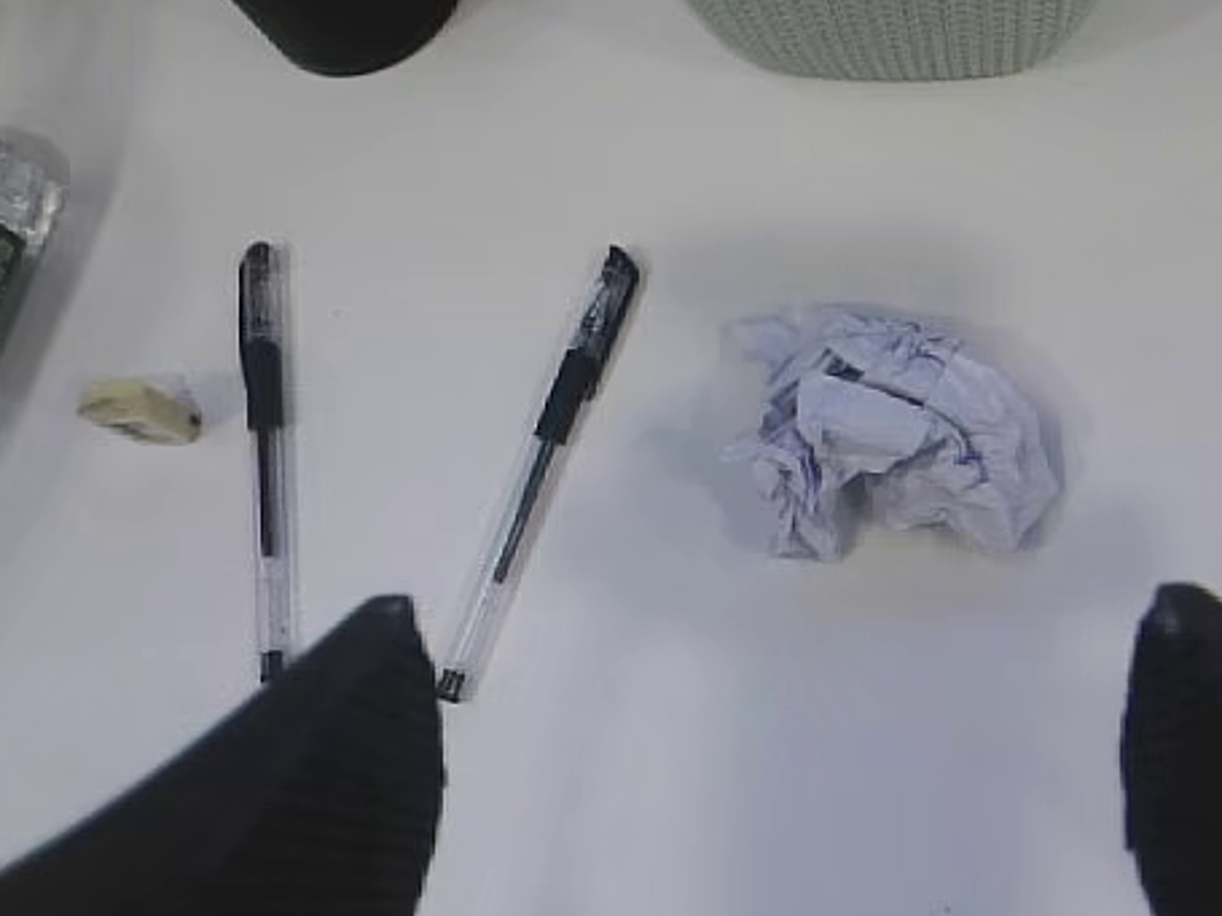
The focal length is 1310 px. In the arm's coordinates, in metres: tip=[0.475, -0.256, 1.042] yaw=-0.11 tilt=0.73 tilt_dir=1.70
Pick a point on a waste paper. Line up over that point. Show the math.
Waste paper: at (893, 433)
Where the gripper would land: (947, 693)
Gap right in the picture ~ -0.009 m
Gap up in the picture ~ 0.066 m
Picture right, in the arm's axes = (cos(yaw), sin(yaw)) = (cos(-0.11), sin(-0.11)) = (0.994, -0.110)
Picture up, in the arm's axes = (-sin(yaw), cos(yaw)) = (0.110, 0.994)
Move = gap right * picture right + gap up * picture up = -0.009 * (0.994, -0.110) + 0.066 * (0.110, 0.994) = (-0.002, 0.067) m
Target = tip + move = (0.475, -0.256) + (-0.002, 0.067) = (0.473, -0.189) m
Length of the move = sqrt((-0.002)**2 + 0.067**2) = 0.067 m
Lined up to begin with (within 0.02 m)? 0.067 >= 0.02, so no
